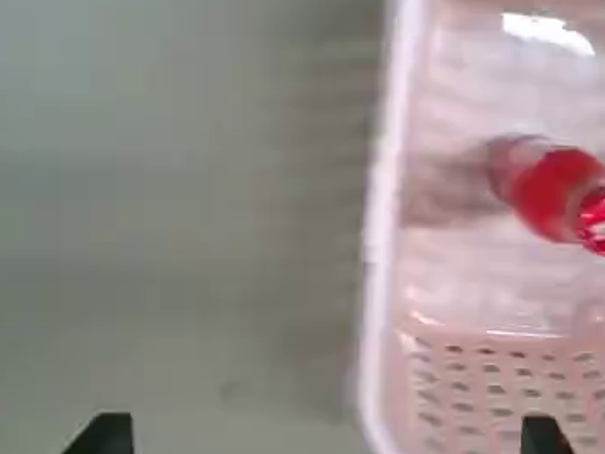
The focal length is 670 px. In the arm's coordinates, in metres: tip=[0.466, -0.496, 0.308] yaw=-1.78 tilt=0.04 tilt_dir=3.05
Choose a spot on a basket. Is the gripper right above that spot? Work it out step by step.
Basket: at (384, 288)
Going straight down, the gripper lands at: (359, 206)
Offset right in the picture ≈ 0.015 m
Offset up in the picture ≈ -0.010 m
Picture right, in the arm's axes = (cos(yaw), sin(yaw)) = (cos(-1.78), sin(-1.78)) = (-0.208, -0.978)
Picture up, in the arm's axes = (-sin(yaw), cos(yaw)) = (0.978, -0.208)
Move = offset right · picture right + offset up · picture up = 0.015 · (-0.208, -0.978) + (-0.010) · (0.978, -0.208) = (-0.013, -0.013) m
Goal = tip + move = (0.466, -0.496) + (-0.013, -0.013) = (0.453, -0.509) m
Length of the move = √((-0.013)² + (-0.013)²) = 0.018 m
Lined up (within 0.02 m)? 0.018 < 0.02, so yes
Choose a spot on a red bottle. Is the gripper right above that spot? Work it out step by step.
Red bottle: at (564, 192)
Going straight down, the gripper lands at: (359, 206)
Offset right in the picture ≈ 0.097 m
Offset up in the picture ≈ 0.032 m
Picture right, in the arm's axes = (cos(yaw), sin(yaw)) = (cos(-1.78), sin(-1.78)) = (-0.208, -0.978)
Picture up, in the arm's axes = (-sin(yaw), cos(yaw)) = (0.978, -0.208)
Move = offset right · picture right + offset up · picture up = 0.097 · (-0.208, -0.978) + 0.032 · (0.978, -0.208) = (0.011, -0.102) m
Goal = tip + move = (0.466, -0.496) + (0.011, -0.102) = (0.477, -0.598) m
Length of the move = √(0.011² + (-0.102)²) = 0.103 m
Lined up (within 0.02 m)? 0.103 ≥ 0.02, so no
